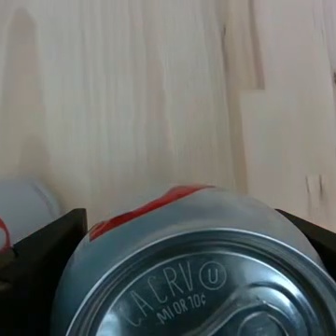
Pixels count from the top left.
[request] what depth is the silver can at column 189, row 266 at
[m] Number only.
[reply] 0.076
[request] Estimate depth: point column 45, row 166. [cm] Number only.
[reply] 21.5
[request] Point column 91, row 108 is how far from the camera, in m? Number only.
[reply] 0.209
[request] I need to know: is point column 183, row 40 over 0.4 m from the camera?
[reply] nope
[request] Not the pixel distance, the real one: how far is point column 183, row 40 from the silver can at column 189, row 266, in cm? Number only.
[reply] 16.5
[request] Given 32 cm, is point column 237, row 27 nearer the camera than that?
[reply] yep
